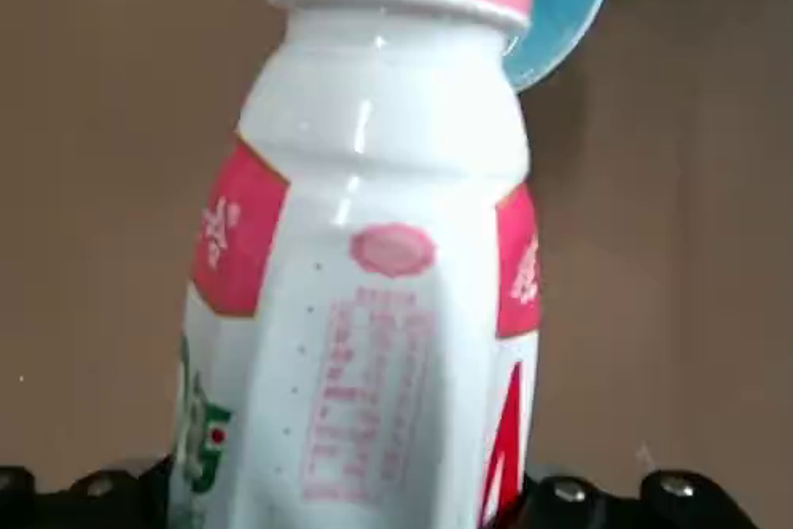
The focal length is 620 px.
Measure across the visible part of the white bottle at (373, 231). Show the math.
Physical size ≈ 5.0 cm
Edge pixels: (205, 217), (535, 246)
Apparent size = √((535 − 205)² + (246 − 217)²) = 331 px
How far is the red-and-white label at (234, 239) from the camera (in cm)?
8.8
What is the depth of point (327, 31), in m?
0.09
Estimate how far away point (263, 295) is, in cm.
8.4
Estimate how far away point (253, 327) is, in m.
0.08
